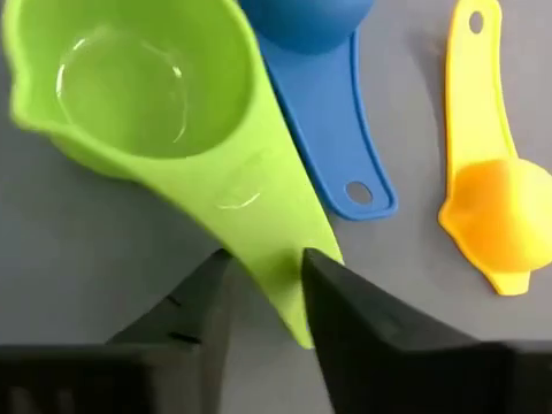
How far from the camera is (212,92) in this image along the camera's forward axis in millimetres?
105

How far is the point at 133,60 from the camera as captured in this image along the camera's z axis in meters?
0.106

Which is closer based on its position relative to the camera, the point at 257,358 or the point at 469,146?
the point at 257,358

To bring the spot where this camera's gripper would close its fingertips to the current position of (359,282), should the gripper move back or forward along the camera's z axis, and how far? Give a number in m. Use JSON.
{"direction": "back", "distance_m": 0.025}

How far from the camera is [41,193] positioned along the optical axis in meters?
0.108

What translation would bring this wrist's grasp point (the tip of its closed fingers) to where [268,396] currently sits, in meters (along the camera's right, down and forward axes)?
(-0.002, 0.044, 0.013)

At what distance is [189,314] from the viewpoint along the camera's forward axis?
0.217 ft

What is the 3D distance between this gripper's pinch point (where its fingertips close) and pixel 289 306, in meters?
0.014

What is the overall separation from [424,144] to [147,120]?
124 millimetres

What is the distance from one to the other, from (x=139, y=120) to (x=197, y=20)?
0.032m

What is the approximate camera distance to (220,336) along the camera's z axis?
0.251ft

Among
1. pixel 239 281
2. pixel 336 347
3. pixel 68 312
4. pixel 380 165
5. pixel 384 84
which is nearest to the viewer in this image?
pixel 336 347

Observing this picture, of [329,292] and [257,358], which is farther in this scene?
[257,358]

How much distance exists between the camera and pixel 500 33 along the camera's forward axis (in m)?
0.215

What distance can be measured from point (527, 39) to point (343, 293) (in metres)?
0.222

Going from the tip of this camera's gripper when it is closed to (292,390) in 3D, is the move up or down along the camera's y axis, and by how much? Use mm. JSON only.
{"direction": "down", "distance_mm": 43}

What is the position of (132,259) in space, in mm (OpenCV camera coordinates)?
(-45, 17, 115)

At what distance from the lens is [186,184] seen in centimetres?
8.4

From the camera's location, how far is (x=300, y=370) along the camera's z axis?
128 mm

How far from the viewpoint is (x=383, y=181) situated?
0.481 ft

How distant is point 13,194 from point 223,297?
7.7cm

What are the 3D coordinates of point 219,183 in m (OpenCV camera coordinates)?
(-0.014, -0.006, 0.089)

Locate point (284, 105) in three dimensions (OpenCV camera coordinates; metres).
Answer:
(0.003, -0.039, 0.143)

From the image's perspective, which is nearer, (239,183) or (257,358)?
(239,183)

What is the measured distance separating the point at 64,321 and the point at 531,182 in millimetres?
183

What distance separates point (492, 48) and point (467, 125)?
0.150 feet

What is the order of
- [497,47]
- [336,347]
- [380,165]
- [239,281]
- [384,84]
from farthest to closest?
[497,47], [384,84], [380,165], [239,281], [336,347]
